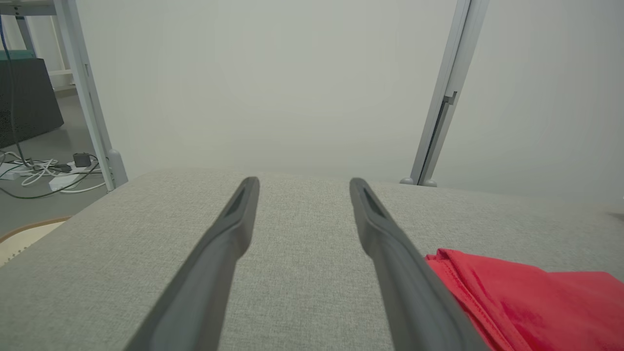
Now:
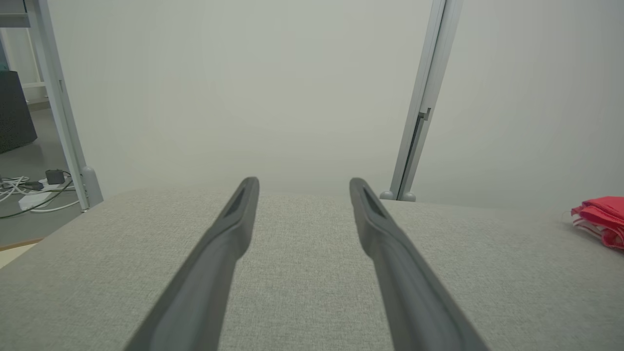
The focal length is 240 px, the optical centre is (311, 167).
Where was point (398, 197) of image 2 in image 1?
[419, 182]
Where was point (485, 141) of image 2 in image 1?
[513, 127]
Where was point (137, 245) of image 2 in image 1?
[166, 220]
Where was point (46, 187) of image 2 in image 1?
[73, 169]
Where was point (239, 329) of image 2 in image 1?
[268, 300]
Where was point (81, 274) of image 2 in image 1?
[114, 245]
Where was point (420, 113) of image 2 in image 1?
[445, 97]
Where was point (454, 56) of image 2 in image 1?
[484, 36]
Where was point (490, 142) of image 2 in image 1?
[518, 128]
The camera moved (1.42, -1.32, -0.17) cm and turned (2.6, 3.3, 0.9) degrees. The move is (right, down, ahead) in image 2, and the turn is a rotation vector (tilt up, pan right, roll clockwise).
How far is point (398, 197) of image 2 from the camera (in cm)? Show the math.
Match in image 1: (419, 182)
Lens distortion: small
Without the rotation = (419, 182) rotated by (-2.6, -3.3, -0.9) degrees = (403, 191)
Disparity in y = 191 - 197 = -6 px, too small to triangulate
Depth by eye ~ 77.8 cm
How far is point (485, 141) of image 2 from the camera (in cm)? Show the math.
Match in image 1: (513, 127)
Lens distortion: small
Without the rotation = (513, 127) rotated by (-2.6, -3.3, -0.9) degrees = (489, 137)
Disparity in x = 489 - 485 = 4 px, too small to triangulate
Depth by eye ~ 69.1 cm
